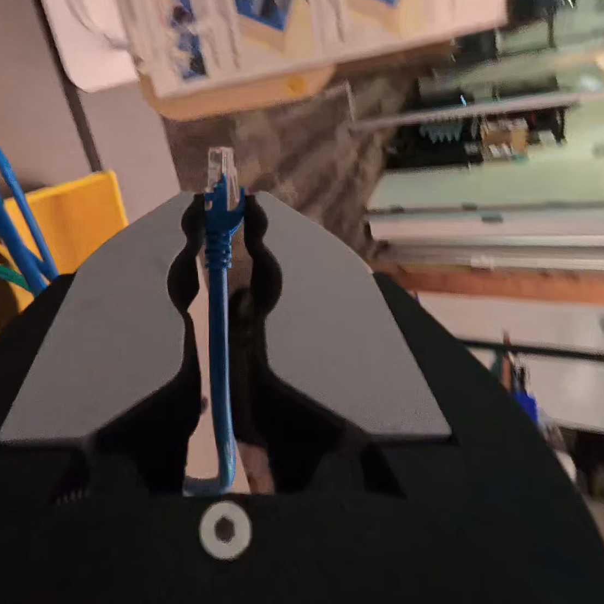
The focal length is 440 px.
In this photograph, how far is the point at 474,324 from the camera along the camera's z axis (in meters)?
5.409

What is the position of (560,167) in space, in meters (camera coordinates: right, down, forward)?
(2.402, -1.362, 4.505)

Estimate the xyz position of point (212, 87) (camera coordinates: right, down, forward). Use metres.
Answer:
(-0.108, -0.258, 0.475)

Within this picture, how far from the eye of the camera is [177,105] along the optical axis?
1.586ft

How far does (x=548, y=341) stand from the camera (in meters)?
5.254

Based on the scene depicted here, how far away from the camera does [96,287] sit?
0.087m

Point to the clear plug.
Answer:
[220,165]

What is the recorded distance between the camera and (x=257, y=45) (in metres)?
0.451

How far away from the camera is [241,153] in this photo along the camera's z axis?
7.417 feet

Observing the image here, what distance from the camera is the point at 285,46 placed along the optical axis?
45.3cm

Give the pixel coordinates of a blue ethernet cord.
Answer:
(220, 267)

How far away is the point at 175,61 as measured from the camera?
454 millimetres
